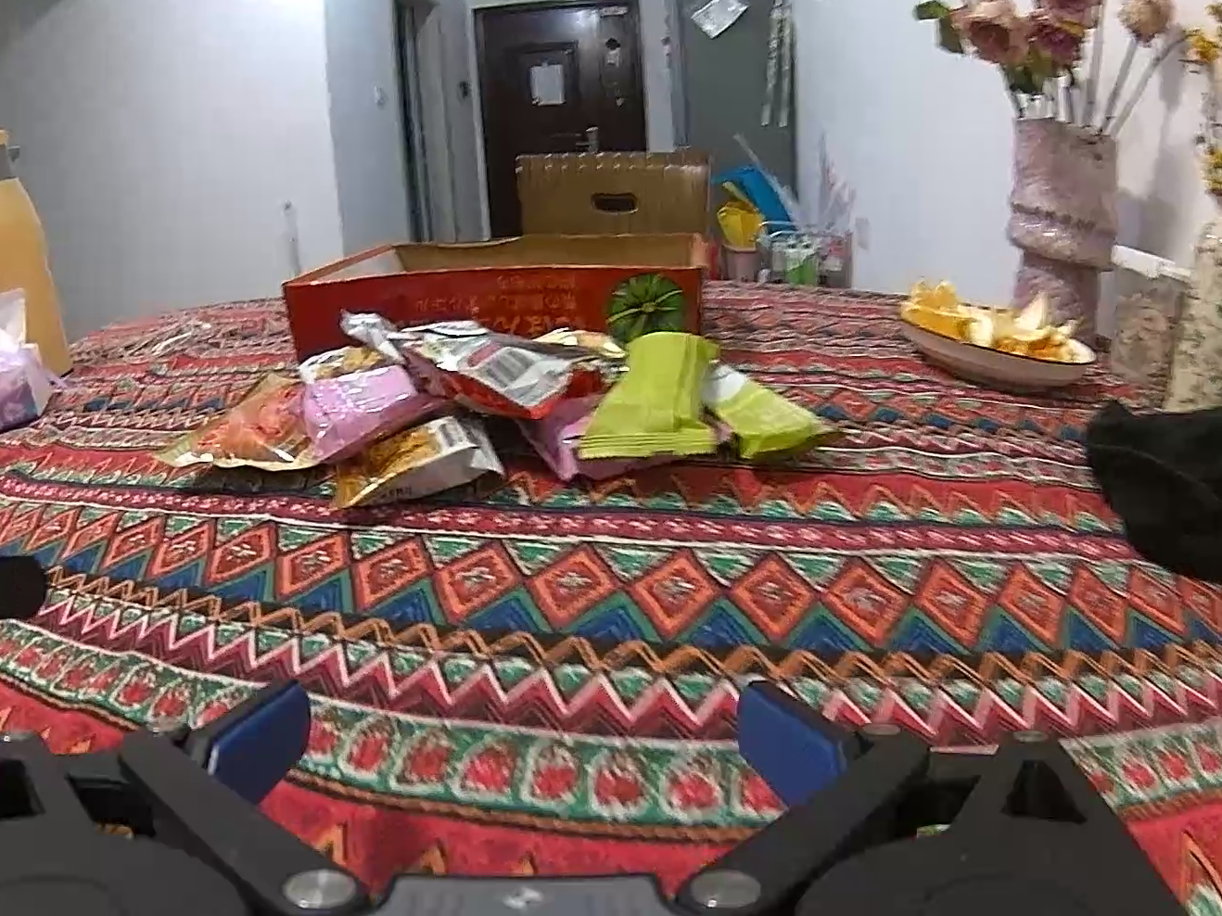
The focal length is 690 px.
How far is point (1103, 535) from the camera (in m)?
0.24
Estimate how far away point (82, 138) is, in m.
2.59
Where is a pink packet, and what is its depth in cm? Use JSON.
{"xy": [350, 410], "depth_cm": 32.9}
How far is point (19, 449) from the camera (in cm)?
42.5
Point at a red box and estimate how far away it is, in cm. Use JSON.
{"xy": [526, 284], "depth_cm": 45.6}
